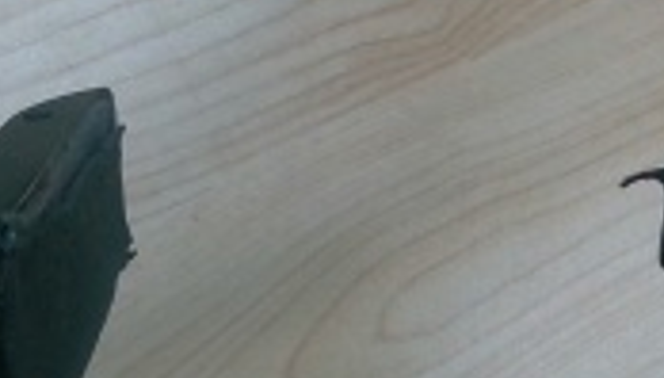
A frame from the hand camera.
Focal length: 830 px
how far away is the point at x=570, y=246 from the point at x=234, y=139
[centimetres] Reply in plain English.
Approximately 8 cm.
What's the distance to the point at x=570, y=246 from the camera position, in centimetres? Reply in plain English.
That's 18 cm.
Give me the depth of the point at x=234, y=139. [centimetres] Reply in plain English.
The point at x=234, y=139 sits about 18 cm away.
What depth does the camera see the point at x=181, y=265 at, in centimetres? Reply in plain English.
I'd estimate 17 cm.
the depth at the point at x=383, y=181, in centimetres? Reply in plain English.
Around 18 cm.
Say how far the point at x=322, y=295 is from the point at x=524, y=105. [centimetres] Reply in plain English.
Approximately 6 cm.
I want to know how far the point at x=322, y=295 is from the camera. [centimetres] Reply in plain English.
Looks like 18 cm.
